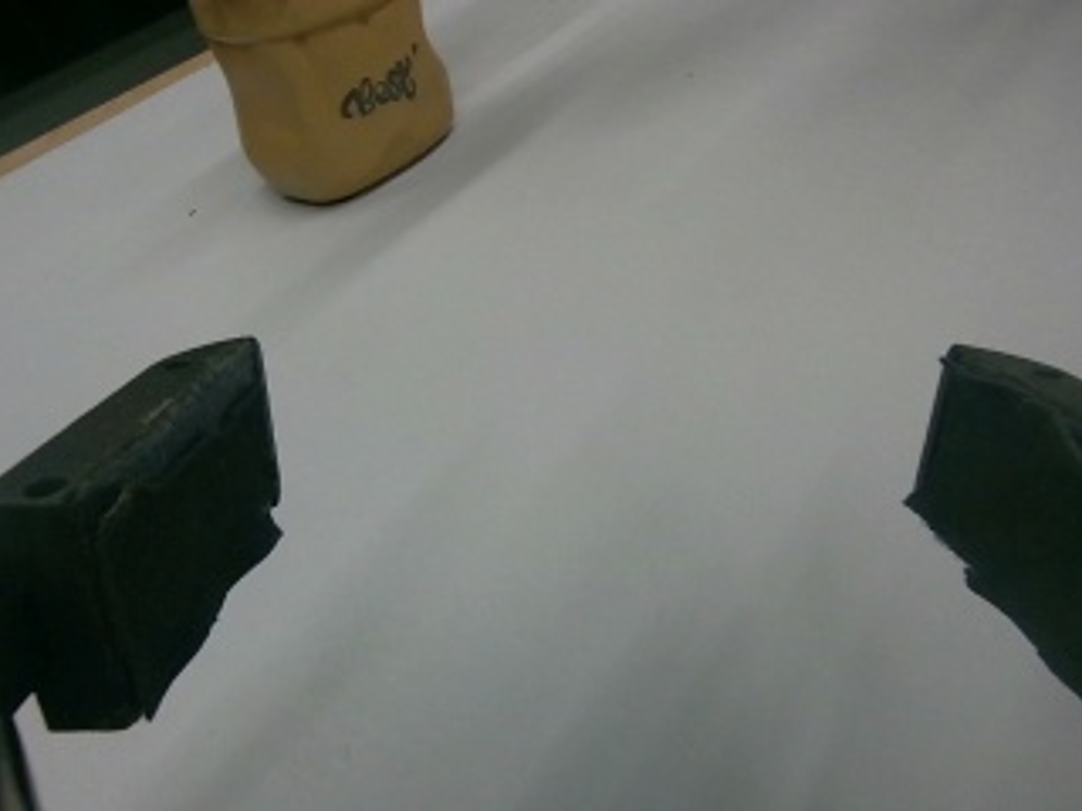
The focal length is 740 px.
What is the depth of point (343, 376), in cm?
20.9
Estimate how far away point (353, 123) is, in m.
0.26
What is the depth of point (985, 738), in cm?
11.7
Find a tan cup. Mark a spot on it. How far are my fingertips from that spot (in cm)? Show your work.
Where the fingertips would meet: pixel (610, 418), depth ≈ 11.2 cm
Tan cup: pixel (333, 69), depth ≈ 24.7 cm
Ahead = object depth - fingertip depth = 24.7 - 11.2 = 13.5 cm
Right of the fingertips ≈ -8.1 cm
Down from the fingertips ≈ -11.6 cm
Straight-line distance = √(ahead² + right² + down²) = √(13.5² + (-8.1)² + (-11.6)²) = 19.6 cm
